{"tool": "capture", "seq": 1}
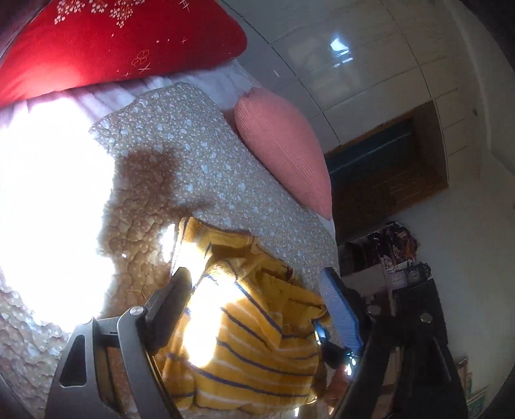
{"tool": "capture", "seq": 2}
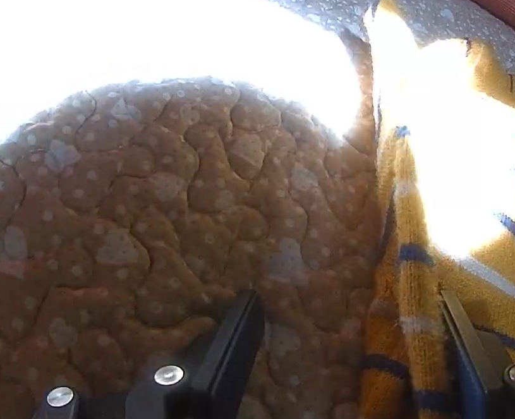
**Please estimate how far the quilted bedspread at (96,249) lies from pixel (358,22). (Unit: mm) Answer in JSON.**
{"value_mm": 227}

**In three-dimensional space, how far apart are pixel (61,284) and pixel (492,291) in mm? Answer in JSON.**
{"value_mm": 140}

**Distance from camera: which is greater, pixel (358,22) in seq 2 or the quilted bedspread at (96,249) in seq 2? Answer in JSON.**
{"value": "pixel (358,22) in seq 2"}

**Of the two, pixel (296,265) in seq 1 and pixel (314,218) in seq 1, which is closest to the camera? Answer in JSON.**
{"value": "pixel (296,265) in seq 1"}

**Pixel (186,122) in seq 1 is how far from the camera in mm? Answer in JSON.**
{"value_mm": 324}

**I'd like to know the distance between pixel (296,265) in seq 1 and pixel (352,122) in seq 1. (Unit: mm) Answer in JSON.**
{"value_mm": 1924}

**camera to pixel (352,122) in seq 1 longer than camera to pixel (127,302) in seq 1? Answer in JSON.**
{"value": true}

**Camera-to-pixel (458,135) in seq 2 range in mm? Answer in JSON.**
{"value_mm": 163}

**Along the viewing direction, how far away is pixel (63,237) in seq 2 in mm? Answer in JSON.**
{"value_mm": 108}

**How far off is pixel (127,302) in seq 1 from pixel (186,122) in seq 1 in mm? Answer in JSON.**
{"value_mm": 310}

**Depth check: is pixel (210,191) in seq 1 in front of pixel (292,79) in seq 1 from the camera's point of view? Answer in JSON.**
{"value": true}

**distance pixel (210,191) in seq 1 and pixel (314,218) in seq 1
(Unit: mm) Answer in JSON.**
{"value_mm": 474}

